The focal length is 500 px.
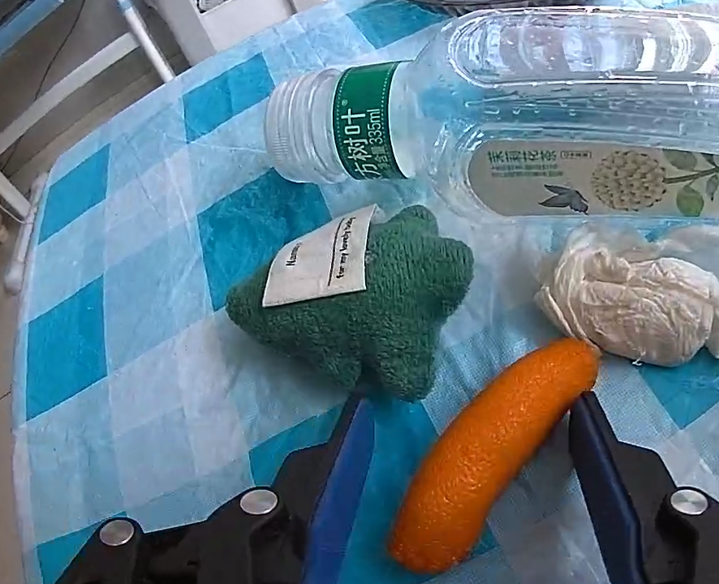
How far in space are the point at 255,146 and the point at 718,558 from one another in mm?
226

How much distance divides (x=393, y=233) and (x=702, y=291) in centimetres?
8.5

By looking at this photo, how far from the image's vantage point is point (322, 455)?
0.314 ft

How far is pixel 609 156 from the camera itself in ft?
0.37

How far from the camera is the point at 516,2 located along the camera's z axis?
21.8 centimetres

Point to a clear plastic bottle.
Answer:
[552, 126]

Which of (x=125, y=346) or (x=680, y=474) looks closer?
(x=680, y=474)

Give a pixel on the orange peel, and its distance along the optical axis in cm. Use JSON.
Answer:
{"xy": [491, 455], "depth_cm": 10.5}

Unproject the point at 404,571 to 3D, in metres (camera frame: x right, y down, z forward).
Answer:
(0.008, 0.070, 0.112)

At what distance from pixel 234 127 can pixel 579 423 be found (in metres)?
0.21

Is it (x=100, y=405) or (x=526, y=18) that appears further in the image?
(x=100, y=405)

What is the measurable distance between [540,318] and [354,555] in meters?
0.08

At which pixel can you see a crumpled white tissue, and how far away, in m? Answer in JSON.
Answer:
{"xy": [641, 305], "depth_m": 0.112}

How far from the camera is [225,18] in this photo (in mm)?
994

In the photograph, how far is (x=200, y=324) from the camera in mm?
178

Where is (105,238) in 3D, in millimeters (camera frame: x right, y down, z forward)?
(-130, -25, 229)

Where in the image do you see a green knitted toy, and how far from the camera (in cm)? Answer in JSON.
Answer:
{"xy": [365, 297], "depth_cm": 12.8}

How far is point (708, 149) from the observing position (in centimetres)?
9.8

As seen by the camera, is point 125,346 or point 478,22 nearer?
point 478,22

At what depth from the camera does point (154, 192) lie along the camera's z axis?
0.766 ft

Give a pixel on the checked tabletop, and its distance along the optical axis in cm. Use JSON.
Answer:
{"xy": [146, 386], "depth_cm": 17.2}

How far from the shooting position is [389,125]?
141 millimetres
